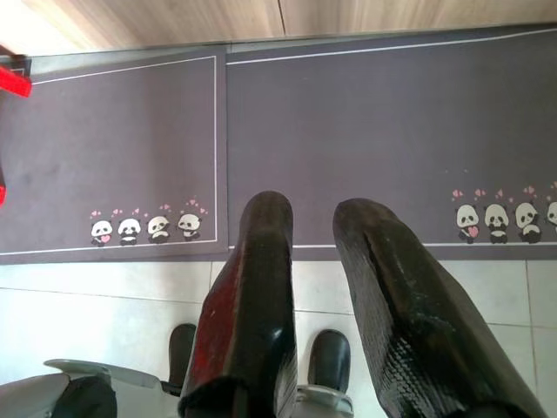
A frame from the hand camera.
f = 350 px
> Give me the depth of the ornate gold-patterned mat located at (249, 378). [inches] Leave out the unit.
Can't see any ornate gold-patterned mat
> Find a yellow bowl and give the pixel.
Not in the image
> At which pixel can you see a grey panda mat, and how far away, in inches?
(365, 131), 26.4 in
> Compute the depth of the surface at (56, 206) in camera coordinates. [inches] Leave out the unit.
30.3
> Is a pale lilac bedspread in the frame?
No
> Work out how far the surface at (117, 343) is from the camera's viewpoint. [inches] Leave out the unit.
27.6
